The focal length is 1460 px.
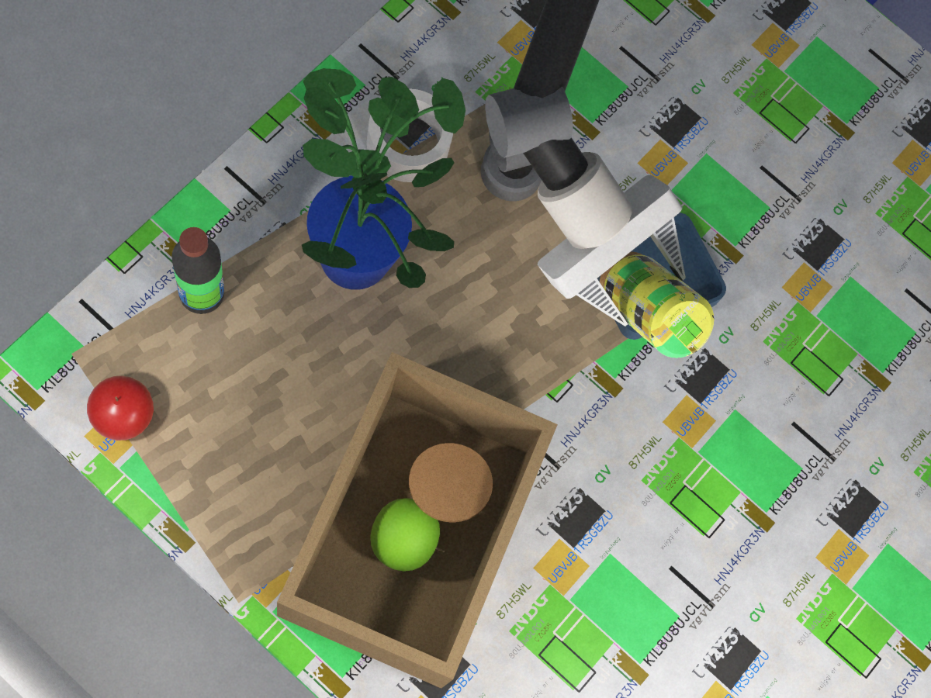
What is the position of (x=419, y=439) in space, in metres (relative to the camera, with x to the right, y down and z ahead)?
(-0.054, 0.106, 1.713)

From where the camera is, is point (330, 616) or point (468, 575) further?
point (468, 575)

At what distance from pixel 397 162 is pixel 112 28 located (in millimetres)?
1164

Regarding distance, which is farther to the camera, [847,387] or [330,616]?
[847,387]

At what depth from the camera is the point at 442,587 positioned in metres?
1.67

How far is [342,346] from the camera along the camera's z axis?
68.46 inches

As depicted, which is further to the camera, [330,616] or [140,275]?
[140,275]

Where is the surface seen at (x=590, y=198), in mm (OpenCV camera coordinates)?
(116, -140, 1359)

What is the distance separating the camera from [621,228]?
1.38 m

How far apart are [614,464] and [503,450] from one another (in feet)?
0.44

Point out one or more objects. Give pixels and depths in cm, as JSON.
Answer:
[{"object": "jar", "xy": [659, 305], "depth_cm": 139.6}]

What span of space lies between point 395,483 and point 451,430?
92 mm

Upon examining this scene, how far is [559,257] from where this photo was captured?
1416mm

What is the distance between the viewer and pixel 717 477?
174.7 centimetres

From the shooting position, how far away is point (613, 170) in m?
1.85

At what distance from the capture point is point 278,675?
240.2cm

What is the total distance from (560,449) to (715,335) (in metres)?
0.25

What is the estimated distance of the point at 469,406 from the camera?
1.64m
